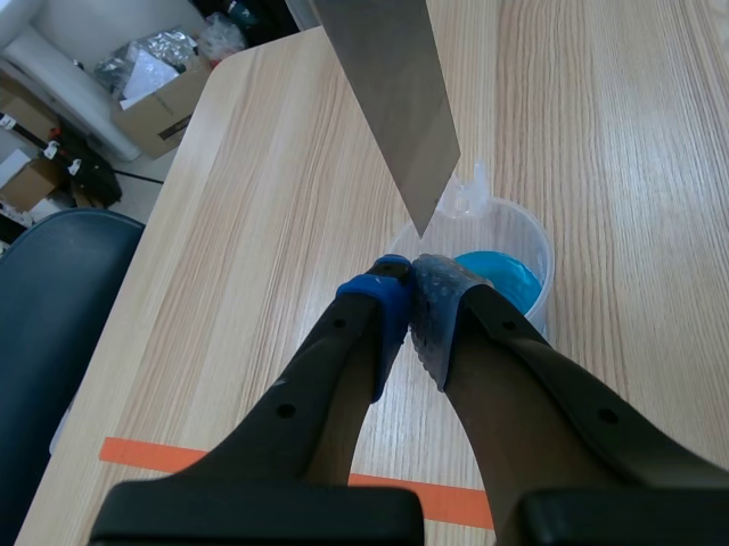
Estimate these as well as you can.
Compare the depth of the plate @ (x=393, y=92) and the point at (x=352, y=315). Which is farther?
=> the plate @ (x=393, y=92)
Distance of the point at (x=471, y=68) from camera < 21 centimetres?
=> no
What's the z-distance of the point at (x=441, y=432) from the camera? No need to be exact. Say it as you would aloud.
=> twenty-nine centimetres
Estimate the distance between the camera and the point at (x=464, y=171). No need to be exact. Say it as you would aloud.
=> thirty-eight centimetres
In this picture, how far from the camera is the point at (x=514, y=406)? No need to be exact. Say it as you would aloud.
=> eight centimetres
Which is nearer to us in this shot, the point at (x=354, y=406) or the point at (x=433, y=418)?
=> the point at (x=354, y=406)
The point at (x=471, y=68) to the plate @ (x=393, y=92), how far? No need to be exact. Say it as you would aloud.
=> thirty-five centimetres
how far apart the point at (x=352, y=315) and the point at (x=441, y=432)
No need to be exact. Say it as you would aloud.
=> twenty-two centimetres
